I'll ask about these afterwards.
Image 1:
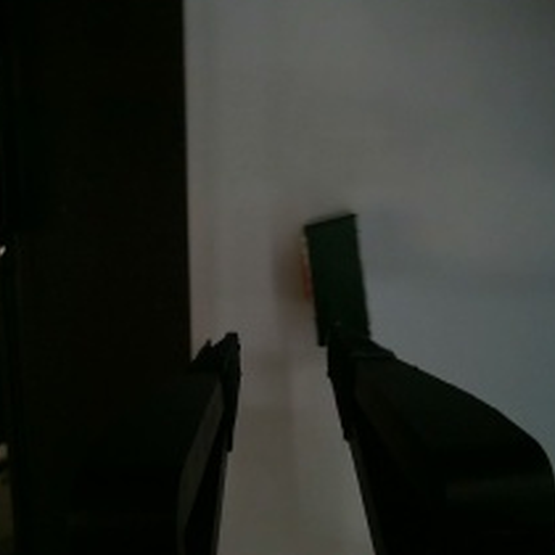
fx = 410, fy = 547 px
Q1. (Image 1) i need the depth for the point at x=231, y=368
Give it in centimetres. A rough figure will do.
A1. 13 centimeters

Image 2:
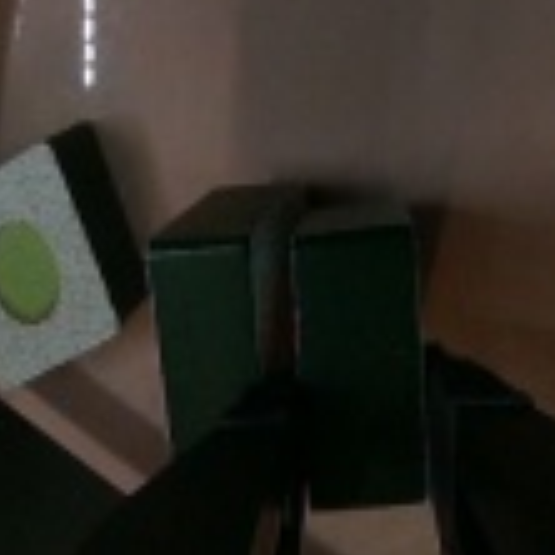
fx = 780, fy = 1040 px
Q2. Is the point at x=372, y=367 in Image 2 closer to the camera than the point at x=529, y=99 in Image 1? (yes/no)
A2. yes

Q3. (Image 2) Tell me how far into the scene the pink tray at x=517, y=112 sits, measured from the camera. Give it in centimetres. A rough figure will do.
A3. 16 centimeters

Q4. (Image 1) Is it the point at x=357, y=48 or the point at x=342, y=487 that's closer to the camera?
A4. the point at x=357, y=48

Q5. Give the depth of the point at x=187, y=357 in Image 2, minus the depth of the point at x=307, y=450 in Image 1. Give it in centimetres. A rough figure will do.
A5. -7 centimeters

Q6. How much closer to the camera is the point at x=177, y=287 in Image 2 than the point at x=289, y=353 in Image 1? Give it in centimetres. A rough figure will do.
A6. 6 centimeters

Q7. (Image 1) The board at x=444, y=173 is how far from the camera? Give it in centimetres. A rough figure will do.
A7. 18 centimeters

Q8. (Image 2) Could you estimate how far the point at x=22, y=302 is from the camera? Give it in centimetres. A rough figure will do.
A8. 19 centimeters

